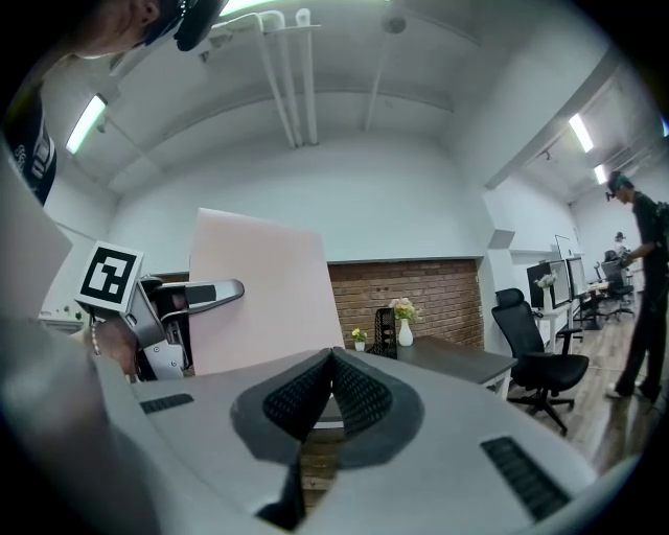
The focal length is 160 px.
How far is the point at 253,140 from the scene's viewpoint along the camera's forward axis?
144.4 centimetres

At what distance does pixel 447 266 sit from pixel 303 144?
192.0 cm

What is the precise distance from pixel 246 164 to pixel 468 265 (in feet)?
8.278

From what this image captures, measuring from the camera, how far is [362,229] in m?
1.219

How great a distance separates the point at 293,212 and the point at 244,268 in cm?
115.4

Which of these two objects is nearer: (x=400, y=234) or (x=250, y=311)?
(x=250, y=311)

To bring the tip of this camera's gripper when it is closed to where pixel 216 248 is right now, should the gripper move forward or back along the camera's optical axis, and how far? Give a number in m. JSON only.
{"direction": "forward", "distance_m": 0.085}

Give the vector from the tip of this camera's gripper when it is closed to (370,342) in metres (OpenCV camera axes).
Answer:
(0.290, 0.516, 1.055)

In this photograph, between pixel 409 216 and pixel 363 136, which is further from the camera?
pixel 363 136

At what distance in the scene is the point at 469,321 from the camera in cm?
118.3

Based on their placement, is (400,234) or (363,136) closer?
(400,234)

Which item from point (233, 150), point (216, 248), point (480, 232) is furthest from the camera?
point (233, 150)

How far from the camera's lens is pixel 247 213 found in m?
1.242

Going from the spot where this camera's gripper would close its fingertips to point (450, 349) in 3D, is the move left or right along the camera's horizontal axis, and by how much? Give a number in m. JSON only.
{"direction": "right", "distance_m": 0.697}

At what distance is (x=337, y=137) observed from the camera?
1.441m

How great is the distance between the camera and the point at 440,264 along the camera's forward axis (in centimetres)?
130.0

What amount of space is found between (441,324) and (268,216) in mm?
1759

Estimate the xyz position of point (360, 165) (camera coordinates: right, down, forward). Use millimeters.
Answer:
(248, -1012, 1356)

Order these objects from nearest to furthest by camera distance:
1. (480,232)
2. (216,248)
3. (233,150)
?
(216,248) → (480,232) → (233,150)

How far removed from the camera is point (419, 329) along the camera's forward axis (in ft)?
3.866

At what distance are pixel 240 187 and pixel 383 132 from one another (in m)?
1.720

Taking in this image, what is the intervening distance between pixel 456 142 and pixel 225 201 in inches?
102.92

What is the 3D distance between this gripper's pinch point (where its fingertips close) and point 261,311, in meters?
0.139

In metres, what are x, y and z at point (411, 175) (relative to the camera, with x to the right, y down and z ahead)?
(0.769, -0.952, 1.350)

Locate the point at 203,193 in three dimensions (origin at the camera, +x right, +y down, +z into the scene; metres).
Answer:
(-1.401, -0.815, 1.301)

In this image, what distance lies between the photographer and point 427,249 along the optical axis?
119.4 centimetres

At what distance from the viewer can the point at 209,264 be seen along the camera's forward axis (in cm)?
17.9
